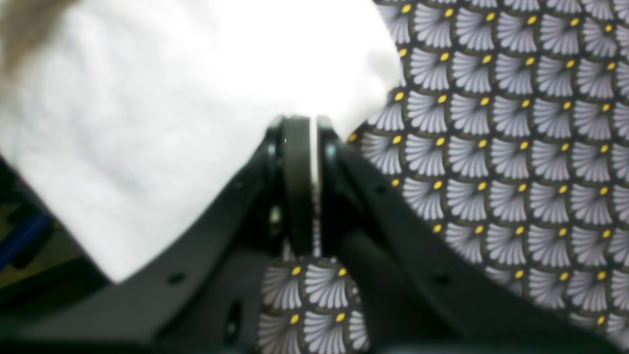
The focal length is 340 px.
**How far from the camera would you say pixel [485, 238] is (cm)? A rough figure will do.**
Roughly 21 cm.

**Does pixel [612, 293] fall at a range of less than 40 cm from the camera? Return a boolean.**
True

**From where this photo was taken, how far away is pixel [322, 303] (cm)? A rough figure will do.**
Roughly 20 cm.

**pixel [576, 89] further than 9 cm from cam
Return a boolean.**
True

**What's the camera depth reading for pixel [499, 83] (cm)? A rough figure will do.**
Roughly 21 cm.

**What's the depth of pixel [545, 261] in this frame (cm)? A rough figure will do.**
Roughly 22 cm.

**how far away is pixel [390, 19] from the camera in this shot
Report lengths in cm. A rough figure will do.**
Roughly 20 cm.

